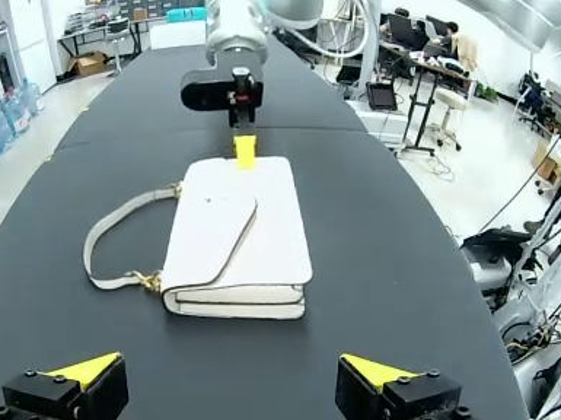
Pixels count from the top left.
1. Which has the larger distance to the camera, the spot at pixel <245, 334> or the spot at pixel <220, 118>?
Seen from the camera, of the spot at pixel <245, 334> and the spot at pixel <220, 118> the further one is the spot at pixel <220, 118>.
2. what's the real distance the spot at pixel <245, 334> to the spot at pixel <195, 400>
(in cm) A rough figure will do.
The spot at pixel <195, 400> lies at a distance from the spot at pixel <245, 334> of about 8 centimetres.
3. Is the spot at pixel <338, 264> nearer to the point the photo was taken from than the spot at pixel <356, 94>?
yes
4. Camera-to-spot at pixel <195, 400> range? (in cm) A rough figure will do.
Along the camera's viewing axis, the spot at pixel <195, 400> is 22 centimetres out.
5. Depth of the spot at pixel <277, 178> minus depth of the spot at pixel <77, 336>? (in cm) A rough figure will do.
Relative to the spot at pixel <77, 336>, the spot at pixel <277, 178> is further back by 12 centimetres.
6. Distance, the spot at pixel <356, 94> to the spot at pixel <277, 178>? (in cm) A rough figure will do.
Taking depth into account, the spot at pixel <356, 94> and the spot at pixel <277, 178> are 208 centimetres apart.
